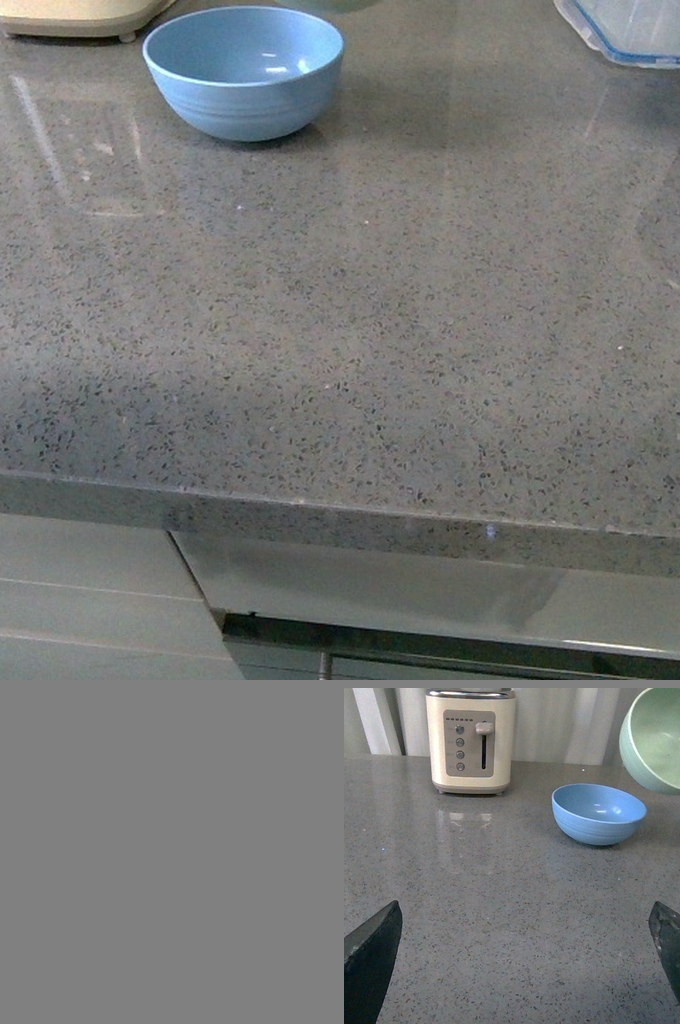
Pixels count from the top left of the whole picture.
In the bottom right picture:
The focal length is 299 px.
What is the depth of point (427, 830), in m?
0.456
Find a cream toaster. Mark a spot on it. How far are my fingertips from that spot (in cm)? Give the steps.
Where the fingertips would meet: at (521, 912), depth ≈ 10.2 cm
Cream toaster: at (470, 737), depth ≈ 49.2 cm
Ahead = object depth - fingertip depth = 49.2 - 10.2 = 39.0 cm
Right of the fingertips ≈ -4.9 cm
Down from the fingertips ≈ -20.7 cm
Straight-line distance = √(ahead² + right² + down²) = √(39.0² + (-4.9)² + (-20.7)²) = 44.4 cm
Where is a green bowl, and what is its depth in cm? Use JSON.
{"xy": [670, 737], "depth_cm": 40.3}
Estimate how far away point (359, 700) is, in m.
0.707
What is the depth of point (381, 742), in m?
0.759
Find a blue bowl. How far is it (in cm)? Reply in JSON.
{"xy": [599, 812], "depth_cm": 48.5}
